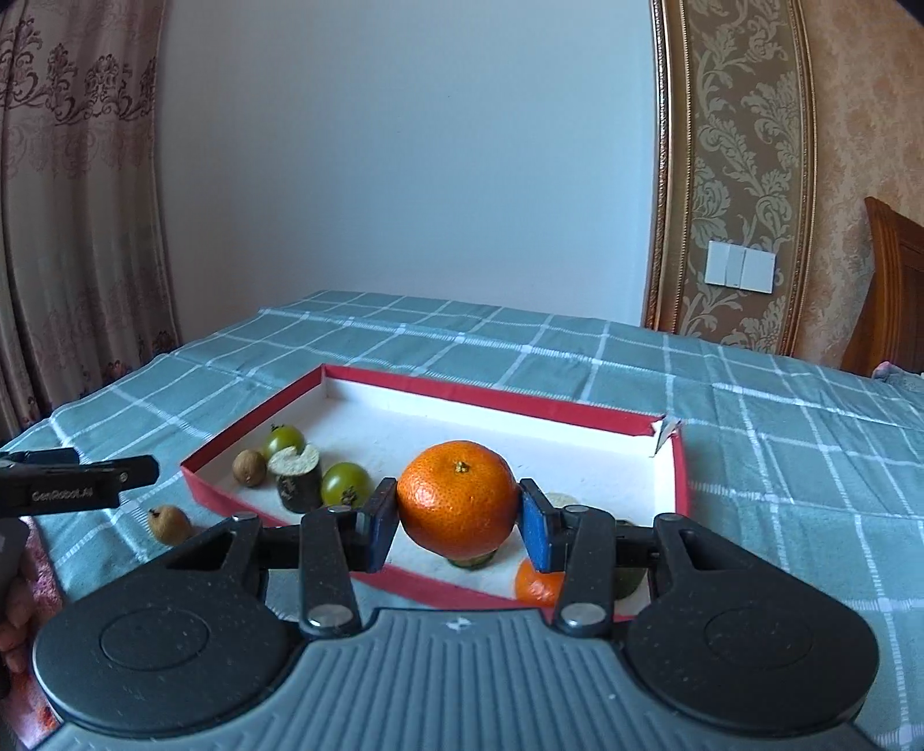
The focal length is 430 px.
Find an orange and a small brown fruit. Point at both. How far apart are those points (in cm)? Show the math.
Orange: at (457, 494), depth ≈ 11.4 cm
Small brown fruit: at (171, 528), depth ≈ 21.9 cm
Difference in the image plane ≈ 19.0 cm
Depth difference = 21.9 − 11.4 = 10.5 cm
Distance = √(difference in the image plane² + depth difference²) = √(19.0² + 10.5²) = 21.7 cm
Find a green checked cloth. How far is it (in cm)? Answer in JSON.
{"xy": [807, 465], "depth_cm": 29.5}
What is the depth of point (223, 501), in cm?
23.4
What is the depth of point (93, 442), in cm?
31.9
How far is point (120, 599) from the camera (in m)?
0.047
